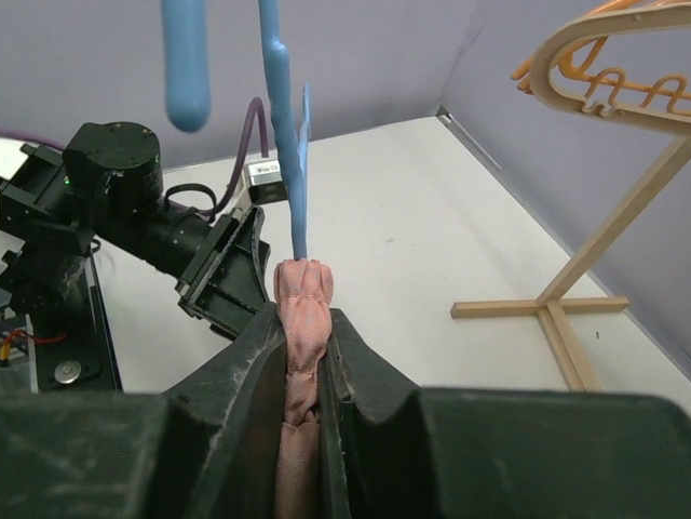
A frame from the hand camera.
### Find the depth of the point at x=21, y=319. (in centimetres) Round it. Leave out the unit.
55

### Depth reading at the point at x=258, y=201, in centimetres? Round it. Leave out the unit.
42

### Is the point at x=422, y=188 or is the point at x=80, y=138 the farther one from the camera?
point at x=422, y=188

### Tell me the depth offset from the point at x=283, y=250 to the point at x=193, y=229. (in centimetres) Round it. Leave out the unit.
-31

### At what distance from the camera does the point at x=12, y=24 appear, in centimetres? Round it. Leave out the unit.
55

